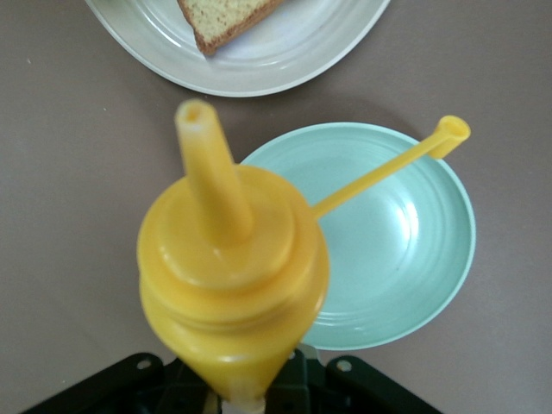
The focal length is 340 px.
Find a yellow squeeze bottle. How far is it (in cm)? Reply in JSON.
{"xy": [234, 275], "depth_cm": 7.7}
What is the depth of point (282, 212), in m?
0.084
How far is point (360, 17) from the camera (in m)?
0.192
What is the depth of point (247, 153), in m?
0.253
